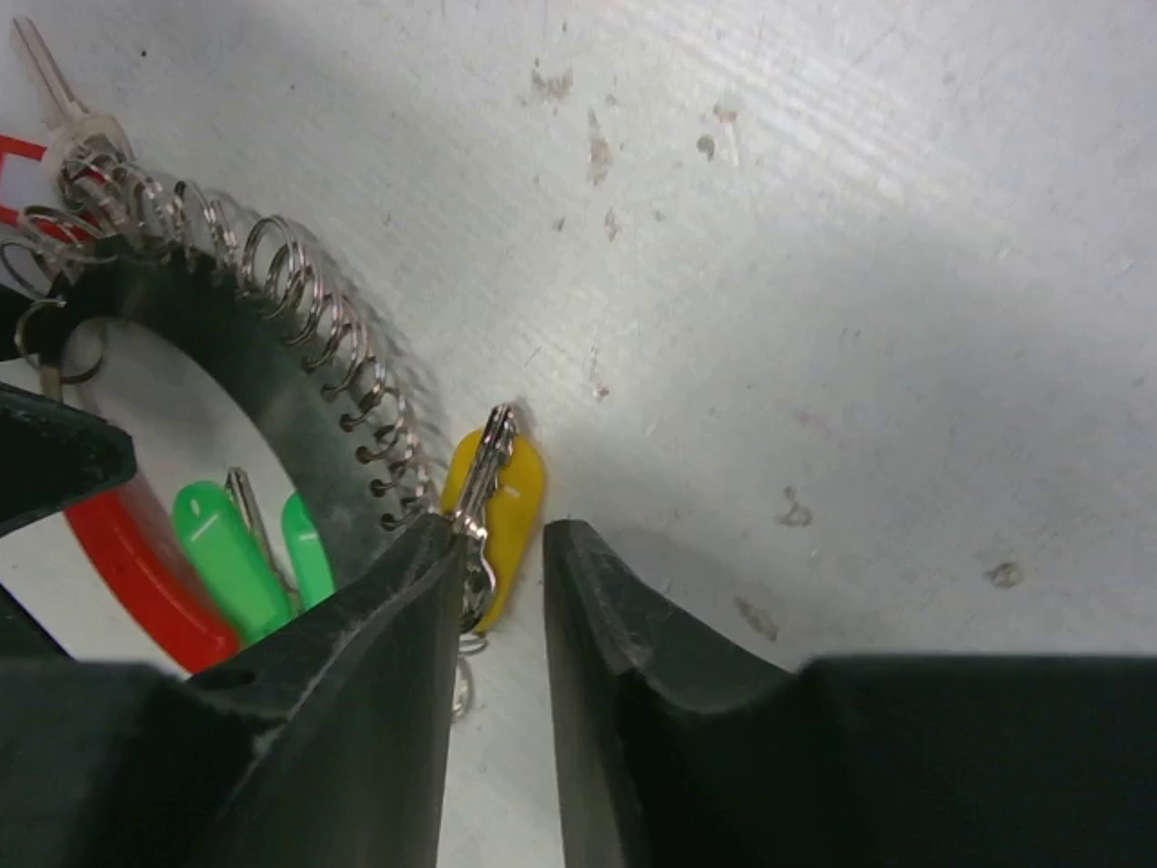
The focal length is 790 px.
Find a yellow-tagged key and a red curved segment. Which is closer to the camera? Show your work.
Yellow-tagged key: at (519, 480), depth ≈ 17.0 cm
Red curved segment: at (147, 574), depth ≈ 21.0 cm
Comparison: 17.0 < 21.0
Closer: yellow-tagged key
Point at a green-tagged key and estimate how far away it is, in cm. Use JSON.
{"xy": [221, 550], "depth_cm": 20.4}
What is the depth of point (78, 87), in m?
0.197
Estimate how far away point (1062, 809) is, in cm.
3.0
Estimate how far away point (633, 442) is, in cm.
16.1
